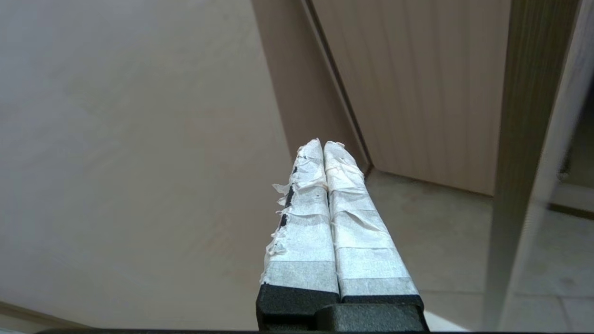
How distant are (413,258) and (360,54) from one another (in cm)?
53.2

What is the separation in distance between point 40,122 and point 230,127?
0.26 meters

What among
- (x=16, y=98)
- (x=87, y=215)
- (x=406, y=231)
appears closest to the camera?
(x=16, y=98)

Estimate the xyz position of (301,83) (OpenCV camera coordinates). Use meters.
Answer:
(0.011, -0.180, 0.662)

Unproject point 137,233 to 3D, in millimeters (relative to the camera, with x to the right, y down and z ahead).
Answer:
(-234, 98, 451)

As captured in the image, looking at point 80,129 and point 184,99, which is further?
point 184,99

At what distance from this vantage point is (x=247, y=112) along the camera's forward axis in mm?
561

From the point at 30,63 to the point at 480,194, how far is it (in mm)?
950

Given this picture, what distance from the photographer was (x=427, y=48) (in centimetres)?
52.6

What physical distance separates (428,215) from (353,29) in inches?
21.77

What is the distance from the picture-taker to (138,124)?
417 mm

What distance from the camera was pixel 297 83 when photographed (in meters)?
0.65

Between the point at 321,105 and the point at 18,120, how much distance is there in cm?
55.1

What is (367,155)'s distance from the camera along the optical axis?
95.2 cm

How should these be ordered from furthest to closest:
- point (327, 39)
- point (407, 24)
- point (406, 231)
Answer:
point (406, 231) > point (327, 39) > point (407, 24)

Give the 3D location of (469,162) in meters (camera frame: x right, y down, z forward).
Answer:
(0.407, -0.011, 0.720)

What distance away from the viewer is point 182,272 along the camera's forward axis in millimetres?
531

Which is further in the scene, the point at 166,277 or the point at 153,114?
the point at 166,277

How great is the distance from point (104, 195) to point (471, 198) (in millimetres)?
854

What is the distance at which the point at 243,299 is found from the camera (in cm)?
67.6

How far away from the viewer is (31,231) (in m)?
0.35

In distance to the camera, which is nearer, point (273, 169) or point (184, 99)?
point (184, 99)

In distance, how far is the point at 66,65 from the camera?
341mm
